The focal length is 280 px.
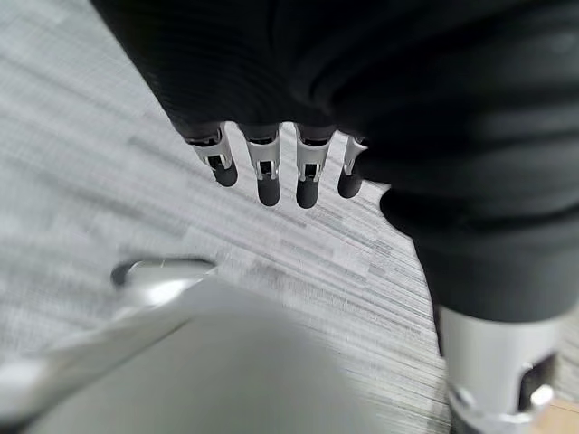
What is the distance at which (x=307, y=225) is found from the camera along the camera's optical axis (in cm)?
65.1

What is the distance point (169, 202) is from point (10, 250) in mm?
254

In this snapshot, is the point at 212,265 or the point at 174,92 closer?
the point at 174,92

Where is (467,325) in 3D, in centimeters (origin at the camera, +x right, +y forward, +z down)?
(3.8, 6.2, 2.0)

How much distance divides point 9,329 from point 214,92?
59.5cm

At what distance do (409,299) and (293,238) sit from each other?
0.397 metres

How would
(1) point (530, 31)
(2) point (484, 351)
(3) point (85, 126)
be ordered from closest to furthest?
(1) point (530, 31) < (2) point (484, 351) < (3) point (85, 126)

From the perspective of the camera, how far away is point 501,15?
3.5cm

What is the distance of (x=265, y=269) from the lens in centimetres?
59.9

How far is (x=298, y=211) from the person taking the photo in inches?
25.25

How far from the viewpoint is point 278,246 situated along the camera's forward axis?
61.6 cm

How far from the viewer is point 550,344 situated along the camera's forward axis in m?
0.057

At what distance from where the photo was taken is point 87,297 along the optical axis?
1.581ft

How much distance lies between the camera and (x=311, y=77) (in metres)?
0.052

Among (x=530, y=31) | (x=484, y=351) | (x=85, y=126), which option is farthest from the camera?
(x=85, y=126)

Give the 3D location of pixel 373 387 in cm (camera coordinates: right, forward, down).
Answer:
(19.1, 68.2, 37.0)

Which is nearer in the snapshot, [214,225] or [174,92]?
[174,92]

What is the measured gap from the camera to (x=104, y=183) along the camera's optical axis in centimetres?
50.8

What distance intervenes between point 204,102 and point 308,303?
0.594 metres

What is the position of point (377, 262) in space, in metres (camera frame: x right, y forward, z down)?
(0.220, 0.740, 0.074)

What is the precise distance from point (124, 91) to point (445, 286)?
65.0 cm

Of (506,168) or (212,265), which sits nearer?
(506,168)

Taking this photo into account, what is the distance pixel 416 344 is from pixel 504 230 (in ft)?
2.766
